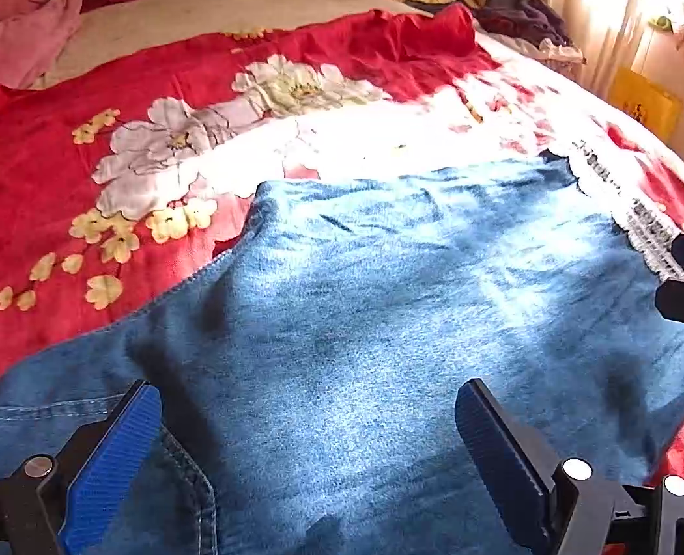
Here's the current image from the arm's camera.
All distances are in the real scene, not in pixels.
| distance the spot at pixel column 248, row 379 to the spot at pixel column 109, row 12 | 1.372 m |
| farther from camera (the red flowered blanket at pixel column 45, row 190 vs the spot at pixel column 61, row 472) | the red flowered blanket at pixel column 45, row 190 |
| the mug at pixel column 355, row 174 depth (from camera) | no mug visible |
| the stitched back pocket at pixel column 157, row 548 distance from lens | 0.107 m |
| Distance (the spot at pixel column 460, row 343, the spot at pixel column 62, row 67) | 0.815 m |
